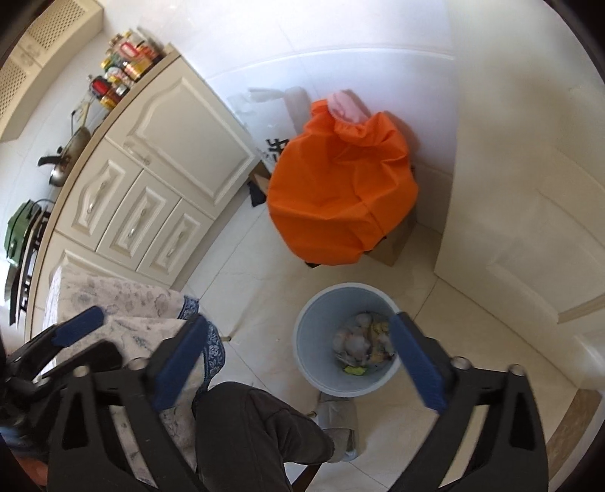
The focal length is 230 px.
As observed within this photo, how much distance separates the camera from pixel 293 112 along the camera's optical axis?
508 millimetres

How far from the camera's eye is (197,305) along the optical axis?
0.489 m

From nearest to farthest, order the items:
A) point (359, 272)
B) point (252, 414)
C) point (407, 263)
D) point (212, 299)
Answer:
point (252, 414) → point (407, 263) → point (359, 272) → point (212, 299)

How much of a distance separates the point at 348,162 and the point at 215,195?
72.0 cm

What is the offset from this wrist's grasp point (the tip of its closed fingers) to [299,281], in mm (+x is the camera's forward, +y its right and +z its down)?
(723, 8, 83)

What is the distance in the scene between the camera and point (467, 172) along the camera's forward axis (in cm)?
24.9

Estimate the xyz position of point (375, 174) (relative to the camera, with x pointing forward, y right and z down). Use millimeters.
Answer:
(444, 162, -151)

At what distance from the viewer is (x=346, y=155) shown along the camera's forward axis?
1.574ft

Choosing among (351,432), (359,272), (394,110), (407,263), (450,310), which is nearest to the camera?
(394,110)

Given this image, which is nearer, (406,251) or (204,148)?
(406,251)

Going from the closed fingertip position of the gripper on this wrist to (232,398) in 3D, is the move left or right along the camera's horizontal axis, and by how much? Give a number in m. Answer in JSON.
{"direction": "left", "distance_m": 0.098}

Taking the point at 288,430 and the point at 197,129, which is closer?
the point at 288,430

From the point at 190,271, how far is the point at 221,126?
0.714 metres

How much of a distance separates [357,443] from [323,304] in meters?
0.482

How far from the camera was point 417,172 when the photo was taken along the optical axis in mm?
512

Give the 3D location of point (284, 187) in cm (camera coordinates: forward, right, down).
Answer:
(49.8, -2.6, -13.3)

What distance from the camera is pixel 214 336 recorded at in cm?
32.7

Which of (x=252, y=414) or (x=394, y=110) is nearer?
(x=252, y=414)

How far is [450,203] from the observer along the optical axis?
1.090 feet

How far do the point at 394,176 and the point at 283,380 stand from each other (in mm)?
708

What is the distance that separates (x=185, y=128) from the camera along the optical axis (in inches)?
29.82

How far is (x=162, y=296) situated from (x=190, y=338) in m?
0.392

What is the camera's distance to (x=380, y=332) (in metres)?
0.598

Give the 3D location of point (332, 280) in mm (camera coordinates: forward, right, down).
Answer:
(799, 122, 110)

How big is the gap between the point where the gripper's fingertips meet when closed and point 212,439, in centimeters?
26.3

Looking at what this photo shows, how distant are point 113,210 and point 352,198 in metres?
0.854

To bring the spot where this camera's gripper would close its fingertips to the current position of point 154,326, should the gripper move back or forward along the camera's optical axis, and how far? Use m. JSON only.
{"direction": "forward", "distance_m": 0.137}
